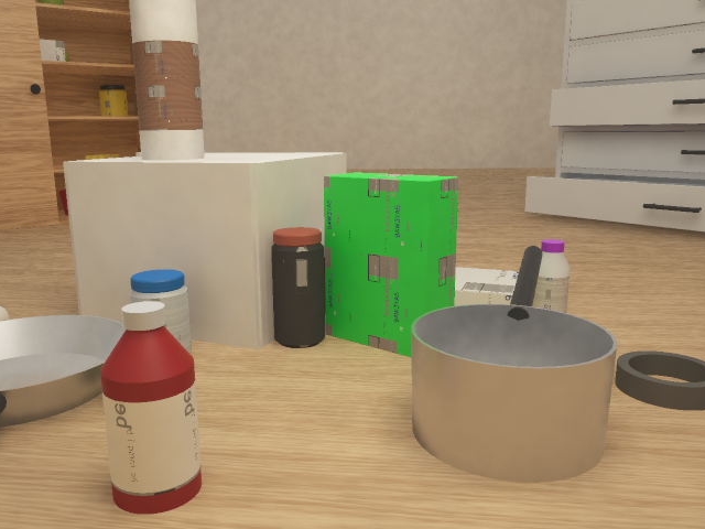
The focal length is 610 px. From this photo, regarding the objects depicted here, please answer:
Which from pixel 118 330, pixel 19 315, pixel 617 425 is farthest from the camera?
pixel 19 315

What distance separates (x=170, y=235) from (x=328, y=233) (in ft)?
0.670

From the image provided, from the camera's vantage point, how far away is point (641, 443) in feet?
1.778

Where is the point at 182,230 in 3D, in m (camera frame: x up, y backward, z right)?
(0.043, -0.769, -0.217)

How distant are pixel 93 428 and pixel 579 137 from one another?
1.695 m

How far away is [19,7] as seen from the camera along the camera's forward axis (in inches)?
64.36

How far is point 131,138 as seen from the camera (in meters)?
2.185

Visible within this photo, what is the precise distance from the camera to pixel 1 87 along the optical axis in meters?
1.638

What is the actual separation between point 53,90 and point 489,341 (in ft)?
6.211

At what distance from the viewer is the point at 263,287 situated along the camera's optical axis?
2.498 feet

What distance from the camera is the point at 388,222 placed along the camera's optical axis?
28.51 inches

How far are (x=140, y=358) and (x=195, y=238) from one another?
36.2cm

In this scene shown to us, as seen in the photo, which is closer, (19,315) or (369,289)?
(369,289)

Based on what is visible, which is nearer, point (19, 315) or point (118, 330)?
point (118, 330)

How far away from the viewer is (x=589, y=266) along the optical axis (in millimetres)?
1218

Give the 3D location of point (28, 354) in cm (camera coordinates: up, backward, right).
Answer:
(-11.0, -73.2, -39.8)

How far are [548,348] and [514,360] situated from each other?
0.036 meters

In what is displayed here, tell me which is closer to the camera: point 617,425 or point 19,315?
point 617,425

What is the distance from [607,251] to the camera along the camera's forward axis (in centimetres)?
135.4

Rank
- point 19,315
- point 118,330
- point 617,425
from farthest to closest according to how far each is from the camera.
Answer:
point 19,315 → point 118,330 → point 617,425

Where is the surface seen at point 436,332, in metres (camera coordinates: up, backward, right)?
(-0.066, -0.604, 0.082)

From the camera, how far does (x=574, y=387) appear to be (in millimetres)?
467

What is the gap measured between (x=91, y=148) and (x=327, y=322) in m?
1.633
